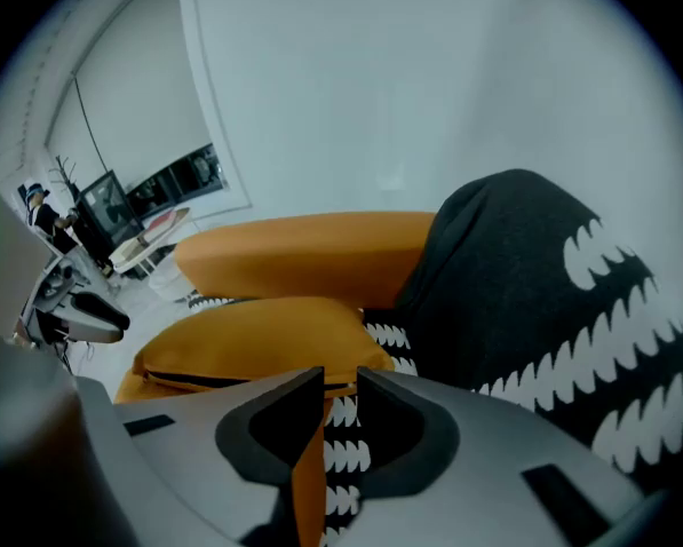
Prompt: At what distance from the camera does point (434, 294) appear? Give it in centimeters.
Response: 24.2

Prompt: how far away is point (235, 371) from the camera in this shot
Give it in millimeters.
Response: 143

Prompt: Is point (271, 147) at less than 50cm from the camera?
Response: No.

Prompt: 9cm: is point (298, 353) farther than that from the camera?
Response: Yes.

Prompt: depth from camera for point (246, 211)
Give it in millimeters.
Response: 1115

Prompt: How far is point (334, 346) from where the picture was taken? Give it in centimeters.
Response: 15.0

